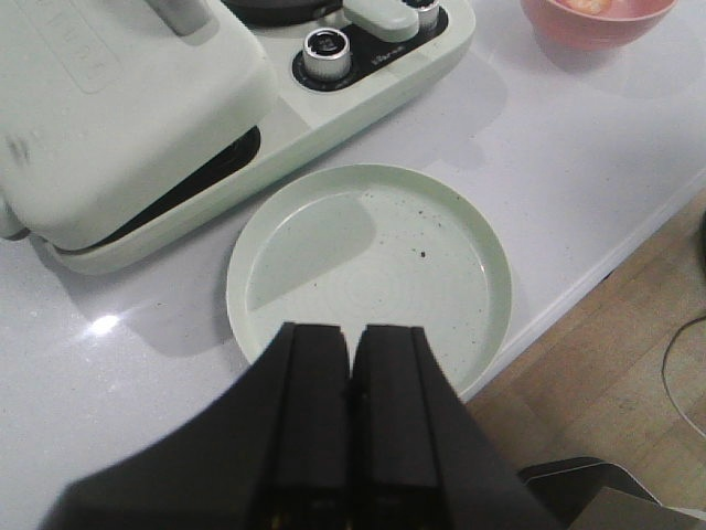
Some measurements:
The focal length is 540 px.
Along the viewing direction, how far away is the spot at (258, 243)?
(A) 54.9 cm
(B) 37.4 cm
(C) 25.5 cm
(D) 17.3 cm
(B) 37.4 cm
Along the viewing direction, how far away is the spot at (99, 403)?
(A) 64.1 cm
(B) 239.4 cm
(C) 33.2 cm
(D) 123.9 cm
(C) 33.2 cm
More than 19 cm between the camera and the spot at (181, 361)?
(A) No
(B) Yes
(B) Yes
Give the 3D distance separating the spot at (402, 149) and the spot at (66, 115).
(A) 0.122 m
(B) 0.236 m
(B) 0.236 m
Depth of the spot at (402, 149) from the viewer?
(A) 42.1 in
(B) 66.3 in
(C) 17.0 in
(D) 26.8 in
(C) 17.0 in
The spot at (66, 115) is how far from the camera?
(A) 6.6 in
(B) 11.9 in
(B) 11.9 in
